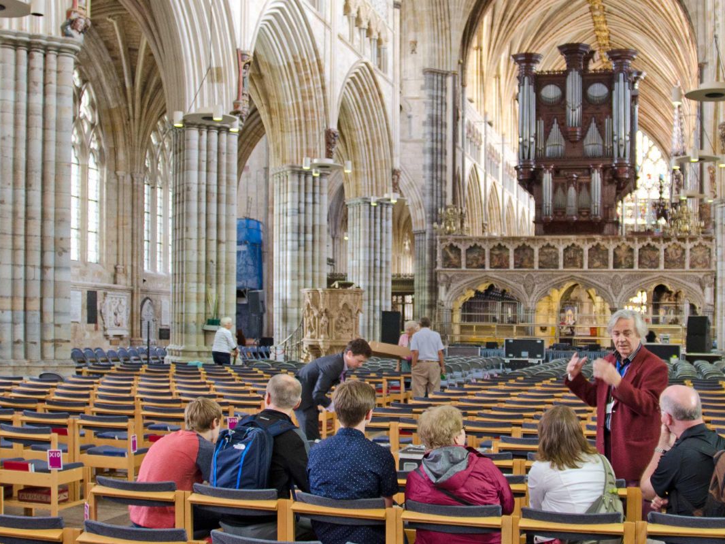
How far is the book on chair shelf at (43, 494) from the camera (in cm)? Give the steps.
Edges: (16, 495), (69, 494)
Physical span: about 36.3 cm
Apparent span = sqrt((69 - 16)^2 + (495 - 494)^2) = 53 px
Focal length: about 1030 px
Distance from the camera = focal length * physical span / apparent span = 1030 * 36.3 / 53 = 705.5 cm
